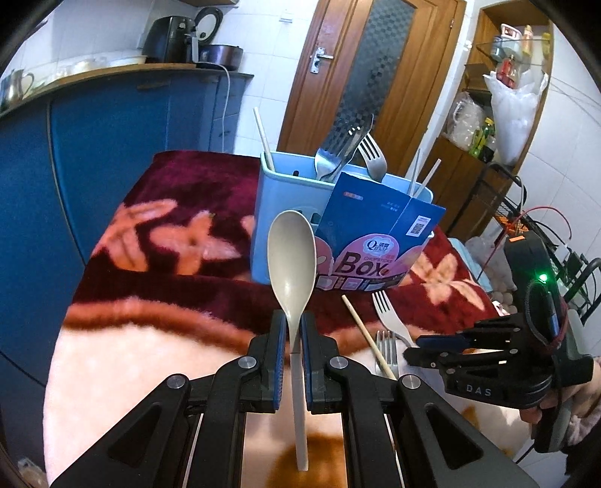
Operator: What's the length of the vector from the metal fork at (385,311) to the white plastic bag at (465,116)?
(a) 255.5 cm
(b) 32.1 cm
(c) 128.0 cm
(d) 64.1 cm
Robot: (c)
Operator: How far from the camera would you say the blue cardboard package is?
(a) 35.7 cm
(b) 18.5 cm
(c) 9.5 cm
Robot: (b)
